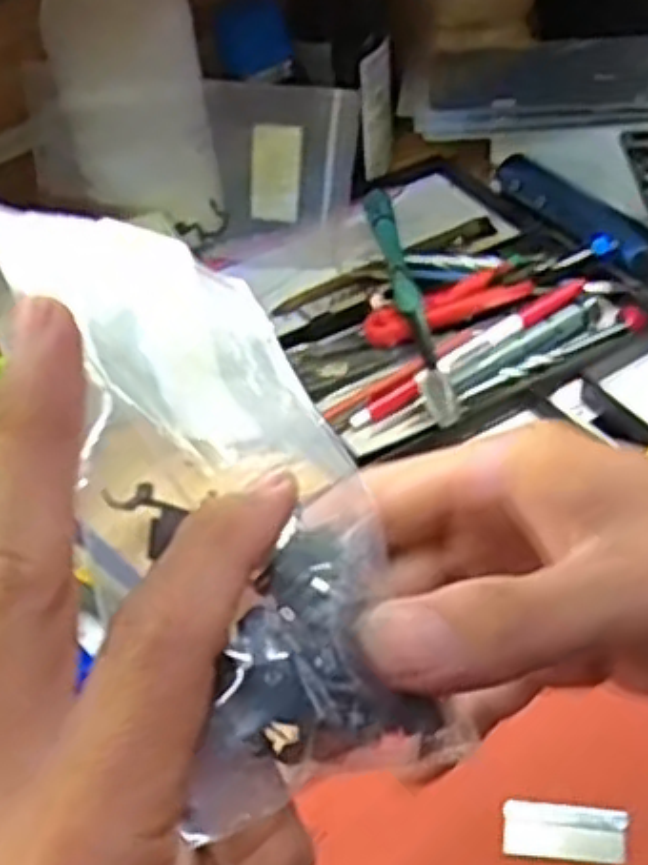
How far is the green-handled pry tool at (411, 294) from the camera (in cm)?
52.6
